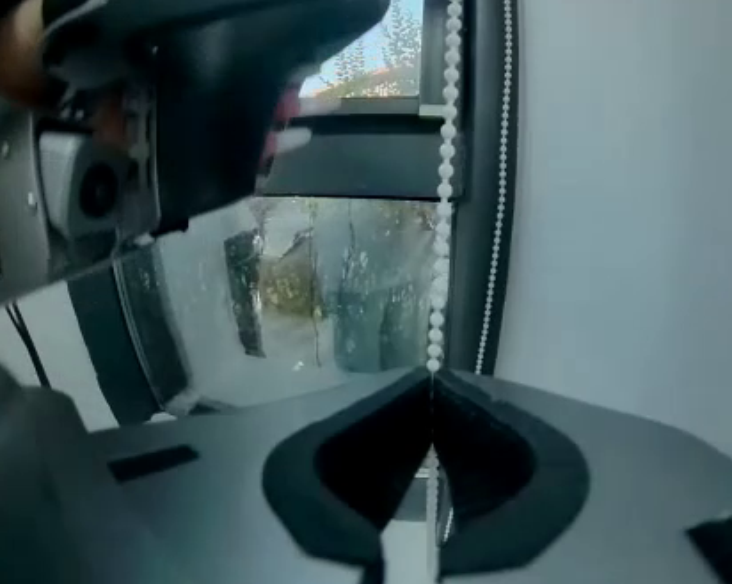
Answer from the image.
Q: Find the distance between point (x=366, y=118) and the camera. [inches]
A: About 8.5 in.
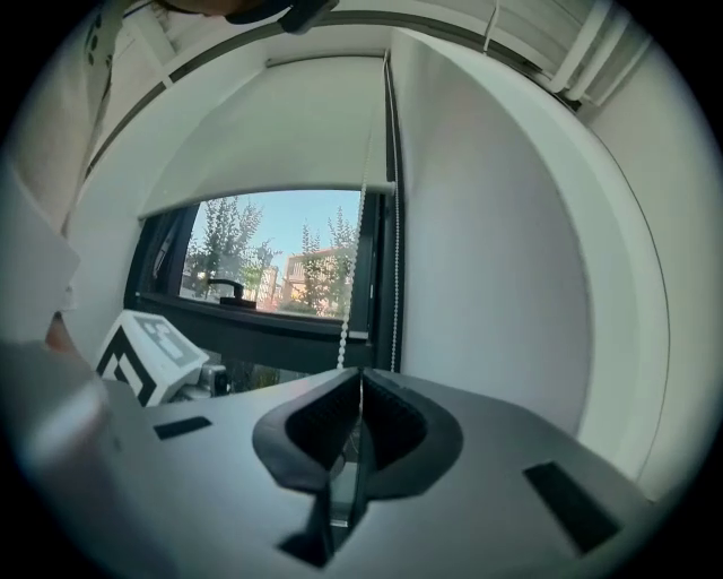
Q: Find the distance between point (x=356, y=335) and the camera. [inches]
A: About 10.8 in.
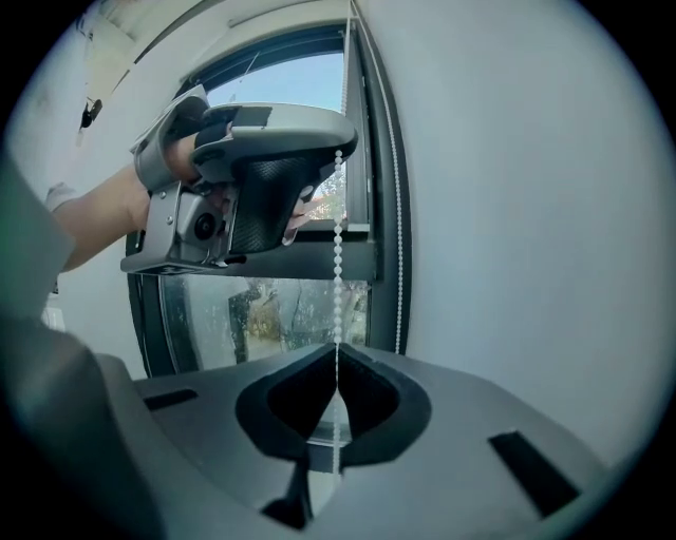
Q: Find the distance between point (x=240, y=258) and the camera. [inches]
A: About 5.0 in.
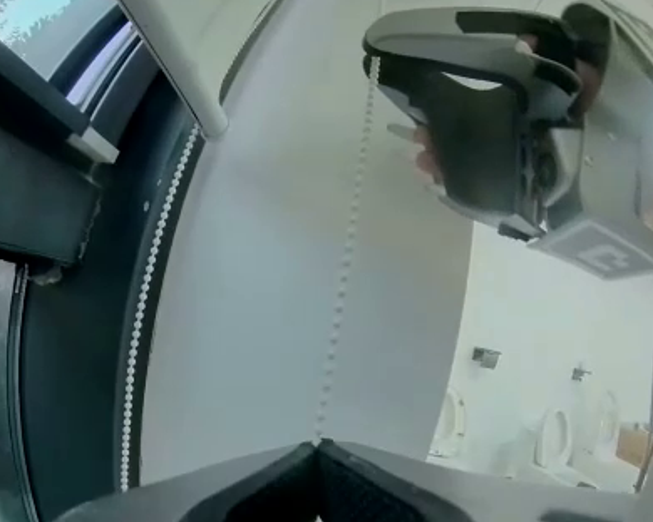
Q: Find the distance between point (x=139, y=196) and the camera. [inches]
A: About 6.1 in.
